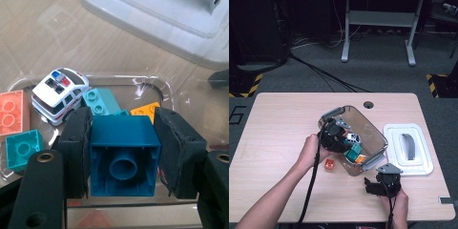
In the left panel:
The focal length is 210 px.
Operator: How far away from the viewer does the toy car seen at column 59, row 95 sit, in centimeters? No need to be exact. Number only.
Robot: 20
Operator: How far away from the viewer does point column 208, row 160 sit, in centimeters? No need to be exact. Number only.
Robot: 7
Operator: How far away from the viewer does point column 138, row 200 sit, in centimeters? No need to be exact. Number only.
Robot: 21
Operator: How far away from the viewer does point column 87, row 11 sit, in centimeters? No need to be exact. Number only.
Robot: 29
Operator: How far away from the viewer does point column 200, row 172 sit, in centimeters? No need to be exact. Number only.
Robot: 8
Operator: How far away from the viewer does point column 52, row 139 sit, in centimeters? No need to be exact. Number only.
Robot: 22
